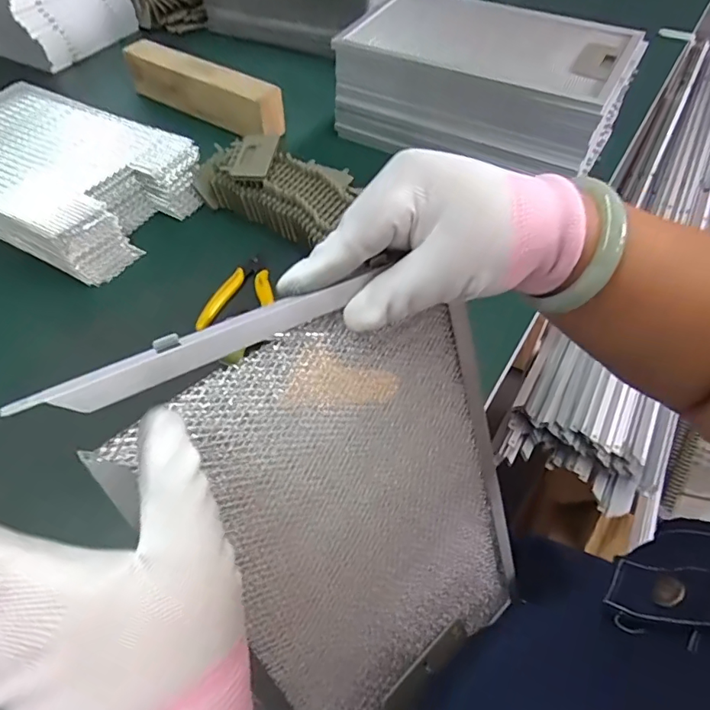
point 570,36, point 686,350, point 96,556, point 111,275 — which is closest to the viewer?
point 96,556

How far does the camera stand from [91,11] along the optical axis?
34.03 inches

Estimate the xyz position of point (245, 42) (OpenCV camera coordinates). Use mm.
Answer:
(-203, -578, 933)

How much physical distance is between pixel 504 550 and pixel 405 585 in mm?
102

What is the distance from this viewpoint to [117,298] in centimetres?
60.0

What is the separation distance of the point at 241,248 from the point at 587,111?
0.406 meters

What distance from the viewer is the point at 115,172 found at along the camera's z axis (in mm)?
578

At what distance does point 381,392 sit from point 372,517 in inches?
3.12

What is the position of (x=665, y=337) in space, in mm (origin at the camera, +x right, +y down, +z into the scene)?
(178, -10, 289)

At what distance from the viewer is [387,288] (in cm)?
24.1

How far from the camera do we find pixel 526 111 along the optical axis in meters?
0.557

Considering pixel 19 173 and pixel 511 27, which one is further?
pixel 511 27

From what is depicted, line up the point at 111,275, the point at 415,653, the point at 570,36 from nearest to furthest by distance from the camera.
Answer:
1. the point at 415,653
2. the point at 111,275
3. the point at 570,36

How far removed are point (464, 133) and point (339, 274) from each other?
0.464 m

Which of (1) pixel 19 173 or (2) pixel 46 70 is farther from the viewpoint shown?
(2) pixel 46 70

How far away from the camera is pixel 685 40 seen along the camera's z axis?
2.897ft

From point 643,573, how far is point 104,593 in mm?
225

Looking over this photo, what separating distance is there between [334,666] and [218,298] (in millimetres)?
352

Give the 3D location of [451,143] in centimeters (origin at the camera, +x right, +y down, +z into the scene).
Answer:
(12.0, -26.4, 62.9)

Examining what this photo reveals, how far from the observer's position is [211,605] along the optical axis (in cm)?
17.2

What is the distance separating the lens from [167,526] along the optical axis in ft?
0.575

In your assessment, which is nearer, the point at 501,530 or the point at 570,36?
the point at 501,530

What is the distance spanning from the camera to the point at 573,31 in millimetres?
645
